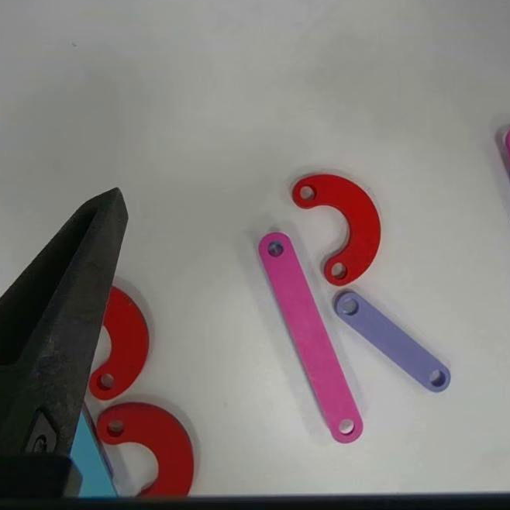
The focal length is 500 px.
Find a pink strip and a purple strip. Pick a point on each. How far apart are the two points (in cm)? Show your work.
Pink strip: at (308, 335), depth: about 29.3 cm
Purple strip: at (392, 340), depth: about 30.5 cm
Difference in the image plane: about 5.2 cm
Depth difference = 30.5 - 29.3 = 1.2 cm
Distance = sqrt(difference in the image plane^2 + depth difference^2) = sqrt(5.2^2 + 1.2^2) = 5.3 cm
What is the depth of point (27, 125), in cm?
29.1
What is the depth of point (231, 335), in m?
0.299
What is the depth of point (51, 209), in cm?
29.0
